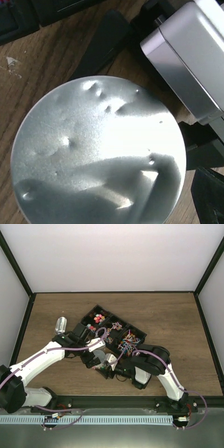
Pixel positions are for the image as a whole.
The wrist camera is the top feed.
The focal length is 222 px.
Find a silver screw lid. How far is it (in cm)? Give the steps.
Pixel: (97, 150)
Edge pixels: (11, 155), (185, 155)
Span in the image = 185 - 11 = 174 px
True span ≈ 8.1 cm
Distance from the camera = focal length × true span / span in the image = 222 × 8.1 / 174 = 10.3 cm
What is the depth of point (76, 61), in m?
0.206
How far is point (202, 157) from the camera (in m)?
0.141
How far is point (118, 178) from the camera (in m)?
0.100
